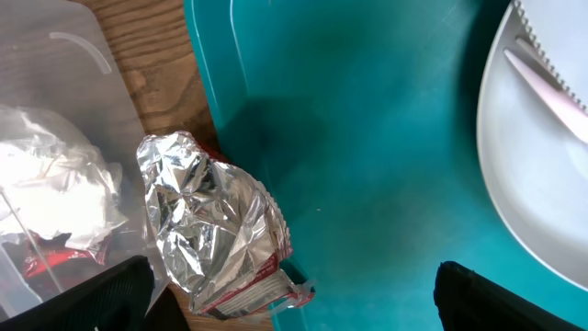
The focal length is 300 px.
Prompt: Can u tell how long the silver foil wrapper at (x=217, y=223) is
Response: 8.0 centimeters

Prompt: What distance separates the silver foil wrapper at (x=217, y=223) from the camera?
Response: 13.0 centimeters

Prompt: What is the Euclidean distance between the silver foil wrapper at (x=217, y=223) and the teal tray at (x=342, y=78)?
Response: 8.7 centimeters

